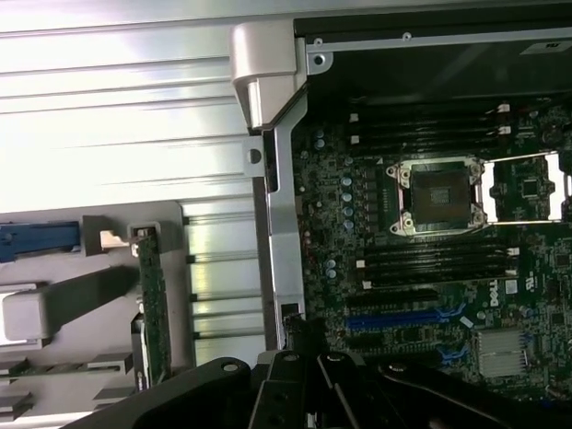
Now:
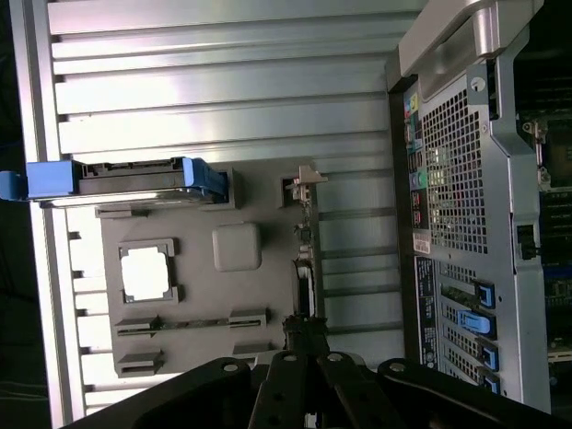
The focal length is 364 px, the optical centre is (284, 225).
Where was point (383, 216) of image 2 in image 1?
[255, 259]
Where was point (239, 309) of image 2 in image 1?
[105, 353]
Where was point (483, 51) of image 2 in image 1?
[255, 124]
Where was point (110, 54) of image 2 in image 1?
out of view
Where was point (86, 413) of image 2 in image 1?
out of view
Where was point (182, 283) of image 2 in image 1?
hidden
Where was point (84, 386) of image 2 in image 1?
out of view
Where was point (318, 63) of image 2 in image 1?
[184, 106]
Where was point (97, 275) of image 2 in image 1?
out of view
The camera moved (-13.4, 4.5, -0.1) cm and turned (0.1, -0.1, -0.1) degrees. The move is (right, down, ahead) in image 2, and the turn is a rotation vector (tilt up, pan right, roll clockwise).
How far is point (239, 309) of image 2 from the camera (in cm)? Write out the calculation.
Match in image 1: (105, 353)
Lens distortion: small
Without the rotation = (105, 353) rotated by (-0.1, 0.1, 0.1) degrees = (105, 353)
Disparity in x = 105 − 239 = -134 px
Pixels from centre = 105 − 284 = -179 px
Depth = (focal length × move right − pixels from centre × move ahead) ÷ disparity = (364 × (-13.4) − (-179) × (-0.1)) ÷ (-134) = (-4877.6 − 17.9) ÷ (-134) = -4895.5 ÷ (-134) = 36.5 cm
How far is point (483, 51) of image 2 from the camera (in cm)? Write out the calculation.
Match in image 1: (255, 124)
Lens distortion: small
Without the rotation = (255, 124) rotated by (-0.1, 0.1, 0.1) degrees = (256, 125)
Disparity in x = 256 − 483 = -227 px
Pixels from centre = 256 − 284 = -28 px
Depth = (focal length × move right − pixels from centre × move ahead) ÷ disparity = (364 × (-13.4) − (-28) × (-0.1)) ÷ (-227) = (-4877.6 − 2.8) ÷ (-227) = -4880.4 ÷ (-227) = 21.5 cm
